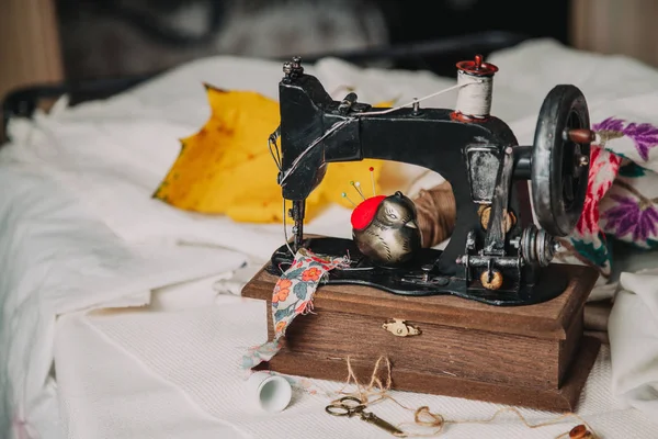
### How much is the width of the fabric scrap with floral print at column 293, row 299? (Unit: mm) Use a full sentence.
The width across the fabric scrap with floral print at column 293, row 299 works out to 23 mm.

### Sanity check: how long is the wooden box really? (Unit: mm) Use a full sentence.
In real life, the wooden box is about 165 mm long.

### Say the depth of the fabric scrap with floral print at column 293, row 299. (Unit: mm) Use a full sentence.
Looking through the camera, the fabric scrap with floral print at column 293, row 299 is about 694 mm away.

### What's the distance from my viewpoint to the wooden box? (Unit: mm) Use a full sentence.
The photo places the wooden box at a depth of 679 mm.

